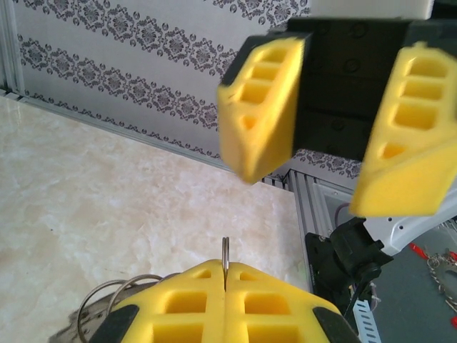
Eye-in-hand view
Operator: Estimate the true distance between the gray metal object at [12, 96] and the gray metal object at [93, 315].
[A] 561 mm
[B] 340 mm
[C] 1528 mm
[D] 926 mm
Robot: A
